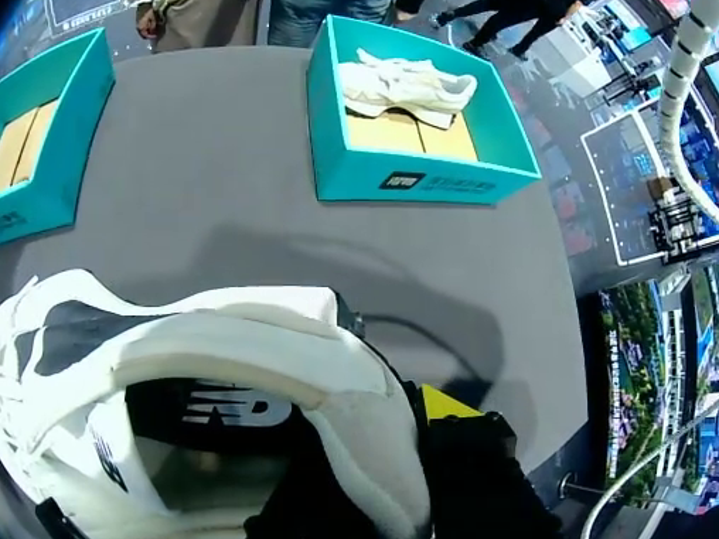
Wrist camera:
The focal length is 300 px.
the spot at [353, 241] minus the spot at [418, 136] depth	-87 mm
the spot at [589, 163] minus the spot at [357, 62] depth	2269 mm
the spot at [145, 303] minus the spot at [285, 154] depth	-115 mm
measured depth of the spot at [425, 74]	433 mm
